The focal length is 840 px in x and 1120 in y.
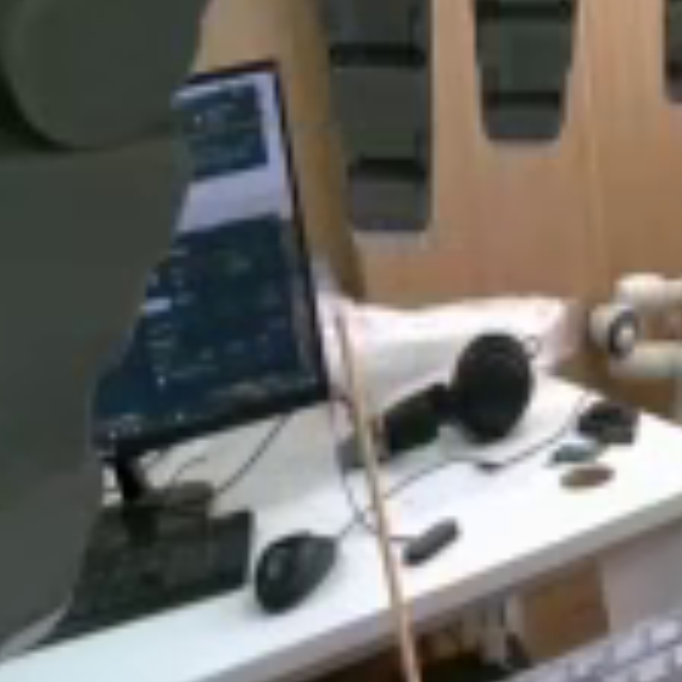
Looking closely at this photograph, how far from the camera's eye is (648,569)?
0.819 m

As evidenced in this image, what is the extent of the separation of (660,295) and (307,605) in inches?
87.13

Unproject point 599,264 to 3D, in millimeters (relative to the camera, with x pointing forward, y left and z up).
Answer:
(2828, -899, 202)

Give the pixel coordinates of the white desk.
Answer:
(210, 660)

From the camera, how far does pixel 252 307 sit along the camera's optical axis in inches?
41.76

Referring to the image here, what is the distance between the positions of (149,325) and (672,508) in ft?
2.081

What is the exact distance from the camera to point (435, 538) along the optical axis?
815mm

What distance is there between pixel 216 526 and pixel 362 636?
0.292m

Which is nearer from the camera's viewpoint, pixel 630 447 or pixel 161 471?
pixel 630 447

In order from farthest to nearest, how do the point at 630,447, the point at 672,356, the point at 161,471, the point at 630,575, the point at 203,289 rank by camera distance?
the point at 672,356, the point at 161,471, the point at 203,289, the point at 630,447, the point at 630,575

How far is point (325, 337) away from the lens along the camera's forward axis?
113.8 centimetres

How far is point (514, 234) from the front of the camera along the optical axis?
272.7cm

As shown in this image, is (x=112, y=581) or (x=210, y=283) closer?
(x=112, y=581)

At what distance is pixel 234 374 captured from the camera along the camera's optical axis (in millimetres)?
1058

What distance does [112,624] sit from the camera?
2.789 feet

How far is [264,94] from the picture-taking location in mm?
1071

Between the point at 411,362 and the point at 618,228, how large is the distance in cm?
191.9

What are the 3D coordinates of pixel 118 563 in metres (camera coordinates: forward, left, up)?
(0.951, 0.240, -0.185)
